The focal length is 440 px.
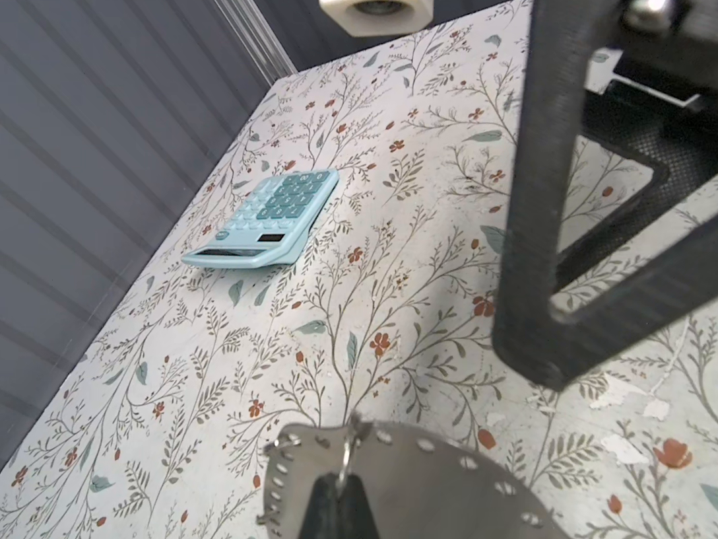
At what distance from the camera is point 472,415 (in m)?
0.26

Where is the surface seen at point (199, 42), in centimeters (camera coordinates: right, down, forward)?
(-24.7, -32.8, 66.2)

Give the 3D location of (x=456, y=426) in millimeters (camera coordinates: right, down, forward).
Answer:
(54, 81, 256)

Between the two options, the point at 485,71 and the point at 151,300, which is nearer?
the point at 485,71

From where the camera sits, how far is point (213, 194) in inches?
23.24

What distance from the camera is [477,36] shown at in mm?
487

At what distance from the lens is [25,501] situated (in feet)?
1.33

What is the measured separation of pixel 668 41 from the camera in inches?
2.76

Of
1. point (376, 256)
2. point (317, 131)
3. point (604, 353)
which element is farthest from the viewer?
point (317, 131)

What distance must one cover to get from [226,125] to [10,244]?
34.5 centimetres

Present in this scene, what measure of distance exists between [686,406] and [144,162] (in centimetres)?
62.6

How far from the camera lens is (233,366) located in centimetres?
37.3

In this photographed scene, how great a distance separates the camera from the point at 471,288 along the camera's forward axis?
0.995 feet

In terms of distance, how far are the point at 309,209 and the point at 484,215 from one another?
16.5 centimetres

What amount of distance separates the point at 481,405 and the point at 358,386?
0.08 meters

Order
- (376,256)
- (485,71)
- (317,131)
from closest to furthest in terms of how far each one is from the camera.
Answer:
(376,256), (485,71), (317,131)

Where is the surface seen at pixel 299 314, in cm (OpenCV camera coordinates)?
(-5.0, 3.5, 37.0)

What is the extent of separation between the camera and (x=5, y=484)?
437 millimetres

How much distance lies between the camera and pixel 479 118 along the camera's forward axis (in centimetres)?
40.4

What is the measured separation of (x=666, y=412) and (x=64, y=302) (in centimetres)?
59.3

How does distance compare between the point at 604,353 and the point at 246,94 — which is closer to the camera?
the point at 604,353

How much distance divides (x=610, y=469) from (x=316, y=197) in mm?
307

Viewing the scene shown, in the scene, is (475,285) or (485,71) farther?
(485,71)
